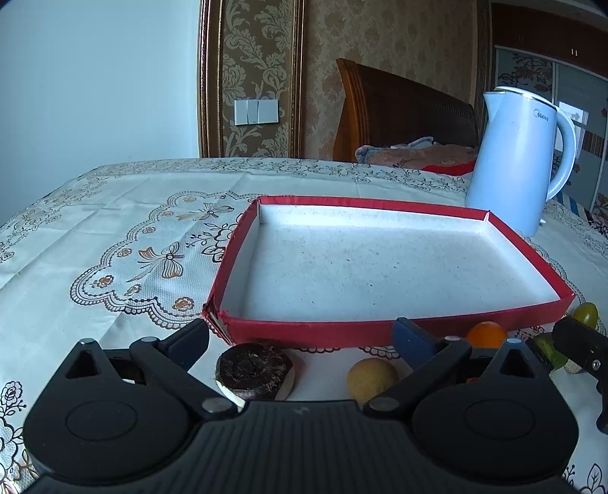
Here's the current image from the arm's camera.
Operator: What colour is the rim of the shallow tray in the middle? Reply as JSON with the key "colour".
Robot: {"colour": "red"}
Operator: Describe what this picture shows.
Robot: A black gripper reaches over a table with a patterned cloth, where small round items lie in front of a shallow open box, with a bed and patterned wallpaper in the background.
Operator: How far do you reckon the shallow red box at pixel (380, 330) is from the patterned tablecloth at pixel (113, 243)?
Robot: ~11.9in
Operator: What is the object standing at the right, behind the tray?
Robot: an electric kettle
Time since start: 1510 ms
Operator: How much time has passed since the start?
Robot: 1510 ms
